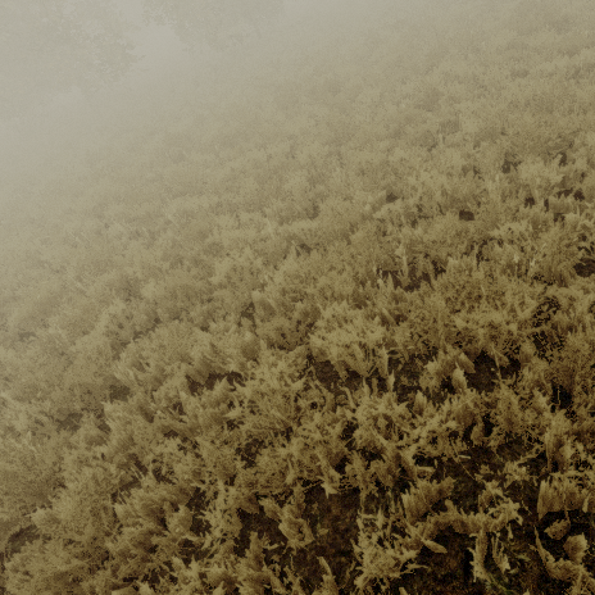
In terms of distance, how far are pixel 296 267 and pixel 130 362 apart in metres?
2.25

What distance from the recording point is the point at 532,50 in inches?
313

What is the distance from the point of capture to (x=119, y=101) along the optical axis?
20201 mm

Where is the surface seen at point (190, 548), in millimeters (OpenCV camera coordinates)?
(-802, 1927, 3550)

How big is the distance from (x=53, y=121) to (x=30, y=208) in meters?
12.6

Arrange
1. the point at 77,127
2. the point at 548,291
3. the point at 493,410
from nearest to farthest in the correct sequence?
the point at 493,410
the point at 548,291
the point at 77,127

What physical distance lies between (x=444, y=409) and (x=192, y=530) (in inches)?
89.6

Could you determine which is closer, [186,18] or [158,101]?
[158,101]

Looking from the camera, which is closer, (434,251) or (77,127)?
(434,251)

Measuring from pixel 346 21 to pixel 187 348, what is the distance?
19.8m

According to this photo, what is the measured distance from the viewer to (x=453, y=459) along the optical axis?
3223mm

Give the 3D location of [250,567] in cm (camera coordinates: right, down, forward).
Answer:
(-30, 185, 312)

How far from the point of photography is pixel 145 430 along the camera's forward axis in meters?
4.02

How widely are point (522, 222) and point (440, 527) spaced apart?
3.11m

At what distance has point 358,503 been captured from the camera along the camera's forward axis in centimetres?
329

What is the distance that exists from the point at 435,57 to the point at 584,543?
10181 millimetres

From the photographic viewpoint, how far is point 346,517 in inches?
128

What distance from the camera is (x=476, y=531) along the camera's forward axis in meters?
2.79

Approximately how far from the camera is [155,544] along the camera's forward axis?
12.2ft

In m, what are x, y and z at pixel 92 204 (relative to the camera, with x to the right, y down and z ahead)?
(-4.36, -2.07, 9.26)

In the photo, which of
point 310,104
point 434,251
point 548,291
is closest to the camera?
point 548,291

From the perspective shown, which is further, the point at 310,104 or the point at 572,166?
the point at 310,104

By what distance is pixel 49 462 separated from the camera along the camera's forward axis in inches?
166
